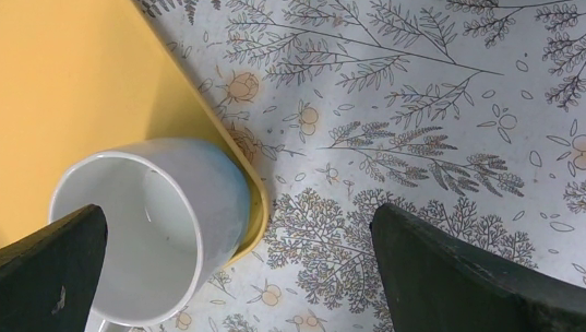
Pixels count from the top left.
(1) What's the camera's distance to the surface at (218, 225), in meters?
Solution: 0.233 meters, roughly.
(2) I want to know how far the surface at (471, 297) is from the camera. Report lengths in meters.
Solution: Around 0.092 meters.
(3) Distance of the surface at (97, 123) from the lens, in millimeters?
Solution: The depth is 313 millimeters.
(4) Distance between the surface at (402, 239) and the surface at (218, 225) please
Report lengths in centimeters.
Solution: approx 12.4 centimeters
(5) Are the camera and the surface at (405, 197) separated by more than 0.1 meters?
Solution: Yes
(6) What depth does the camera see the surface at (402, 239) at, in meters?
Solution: Maybe 0.128 meters.
